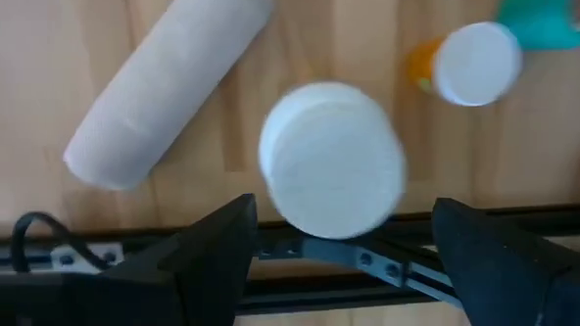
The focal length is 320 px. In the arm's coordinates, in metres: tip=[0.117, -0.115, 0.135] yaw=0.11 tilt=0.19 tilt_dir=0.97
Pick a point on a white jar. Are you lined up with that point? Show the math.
White jar: at (333, 160)
Spot straight below the gripper: (345, 208)
Offset right in the image: about -0.004 m
Offset up in the image: about 0.016 m
Image right, in the arm's axes = (cos(yaw), sin(yaw)) = (cos(0.11), sin(0.11)) = (0.994, 0.110)
Image up, in the arm's axes = (-sin(yaw), cos(yaw)) = (-0.110, 0.994)
Move = offset right * image right + offset up * image up = -0.004 * (0.994, 0.110) + 0.016 * (-0.110, 0.994) = (-0.006, 0.015) m
New position = tip + move = (0.117, -0.115) + (-0.006, 0.015) = (0.111, -0.100) m
Length of the move = sqrt((-0.006)^2 + 0.015^2) = 0.016 m
Lined up (within 0.02 m)? 0.016 < 0.02, so yes
